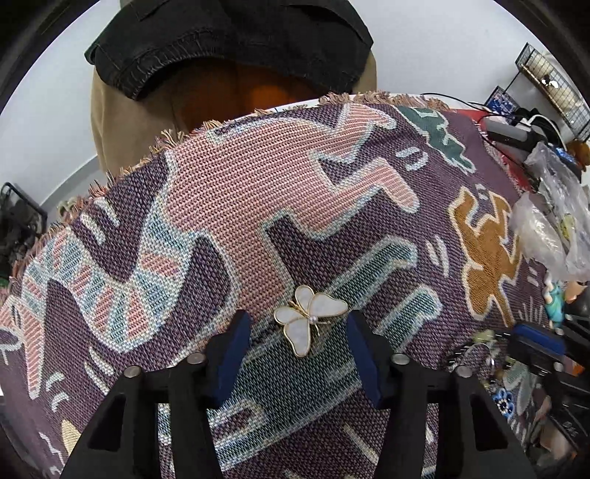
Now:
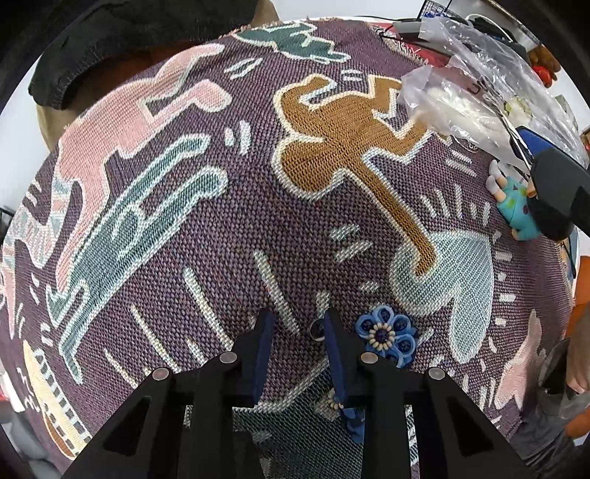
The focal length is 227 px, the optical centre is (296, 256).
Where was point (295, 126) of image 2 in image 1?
[469, 252]
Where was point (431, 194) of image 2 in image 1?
[522, 308]
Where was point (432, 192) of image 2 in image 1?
[522, 306]
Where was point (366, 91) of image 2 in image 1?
[494, 214]
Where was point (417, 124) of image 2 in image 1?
[517, 247]
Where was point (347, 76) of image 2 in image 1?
[480, 193]
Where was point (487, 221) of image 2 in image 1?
[540, 320]
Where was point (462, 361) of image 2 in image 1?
[519, 413]
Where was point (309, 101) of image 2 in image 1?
[471, 224]
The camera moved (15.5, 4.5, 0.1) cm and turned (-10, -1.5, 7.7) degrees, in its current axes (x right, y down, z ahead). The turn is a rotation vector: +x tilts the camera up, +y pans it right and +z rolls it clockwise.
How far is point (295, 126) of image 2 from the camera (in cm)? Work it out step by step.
In image 1: (469, 252)
Lens distortion: too large to triangulate
Depth by eye ≈ 15.0 cm
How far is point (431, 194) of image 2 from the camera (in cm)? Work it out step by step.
In image 1: (522, 308)
Lens distortion: too large to triangulate
Depth by eye ≈ 14.8 cm
